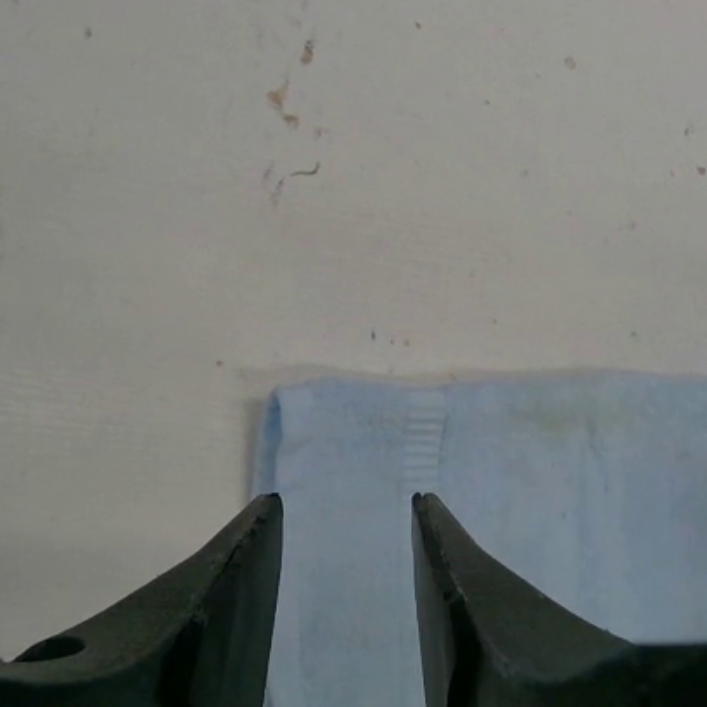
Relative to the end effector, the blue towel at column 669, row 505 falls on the right.
